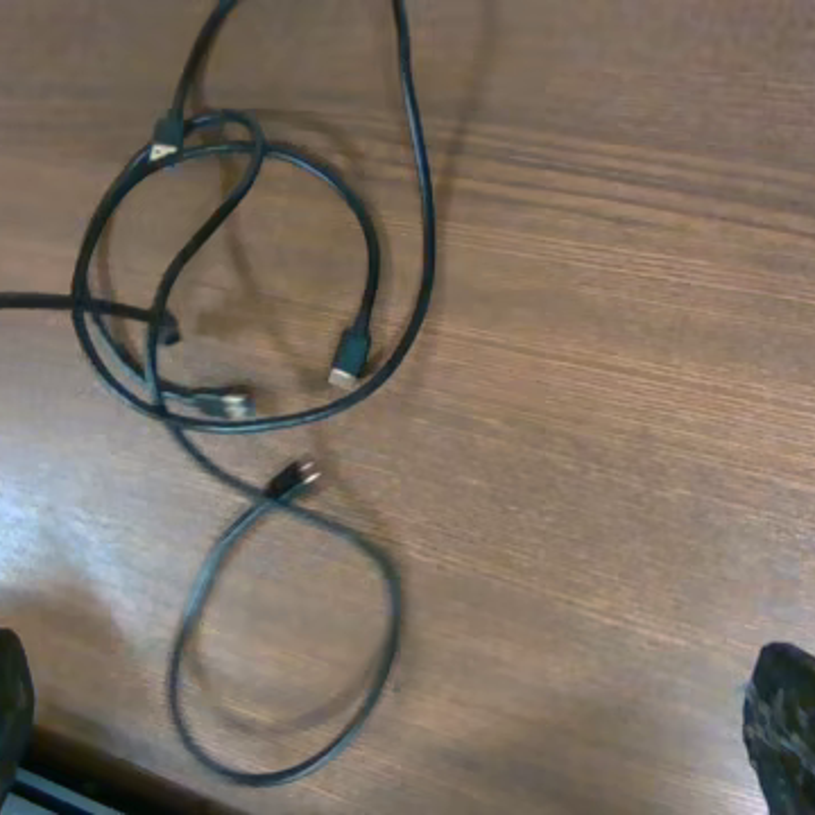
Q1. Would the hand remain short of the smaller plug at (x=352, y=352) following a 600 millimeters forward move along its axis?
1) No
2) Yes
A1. 1

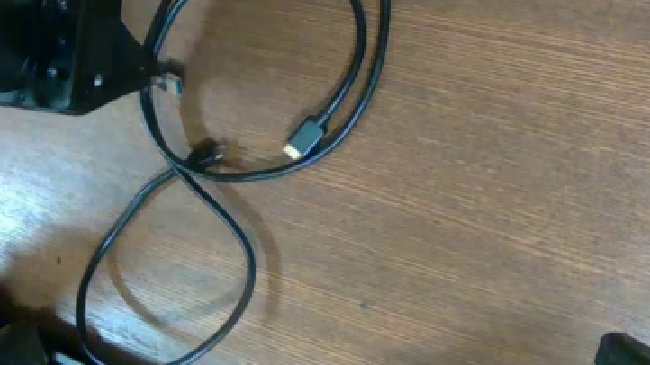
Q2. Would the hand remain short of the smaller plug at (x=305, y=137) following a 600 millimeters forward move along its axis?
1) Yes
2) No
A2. 2

